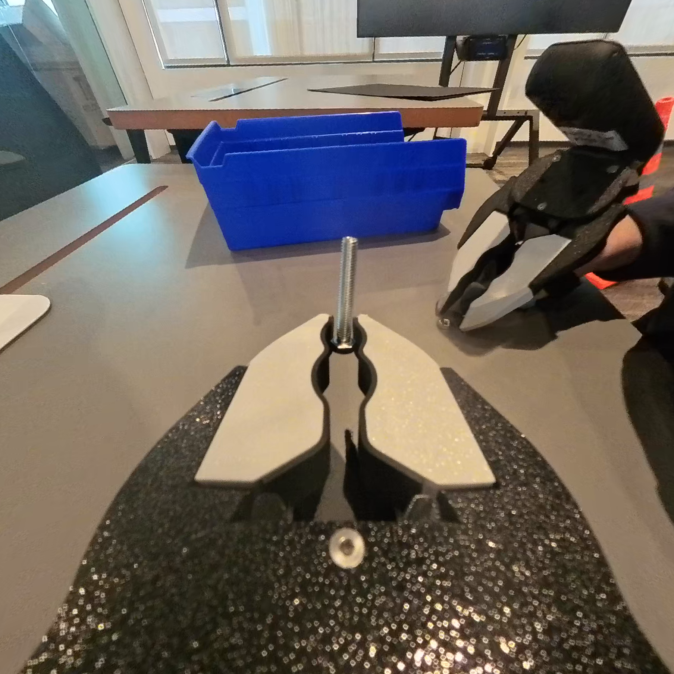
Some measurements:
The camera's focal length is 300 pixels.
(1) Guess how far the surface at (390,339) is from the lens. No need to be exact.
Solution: The camera is 4 inches from the surface at (390,339).
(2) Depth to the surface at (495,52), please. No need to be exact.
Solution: Looks like 79 inches.
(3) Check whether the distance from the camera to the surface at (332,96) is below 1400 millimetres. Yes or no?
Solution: Yes.
